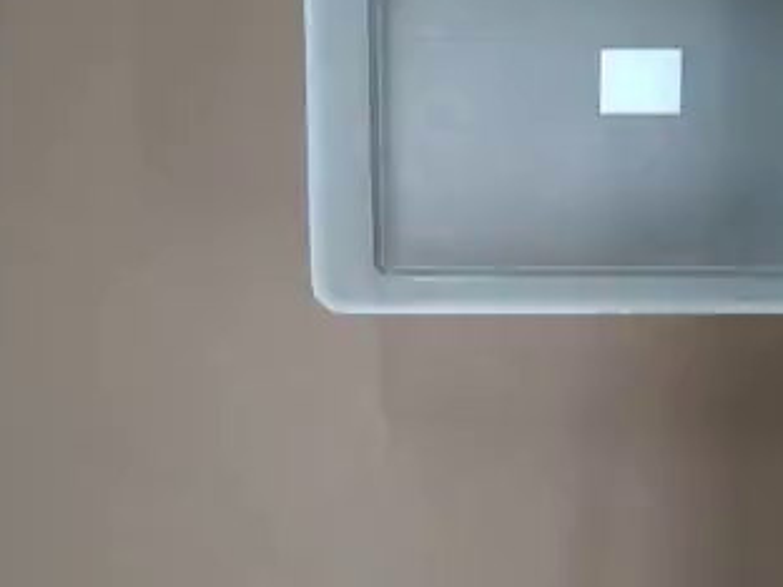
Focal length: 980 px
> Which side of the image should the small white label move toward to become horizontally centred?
left
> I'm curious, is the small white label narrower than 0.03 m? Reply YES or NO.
NO
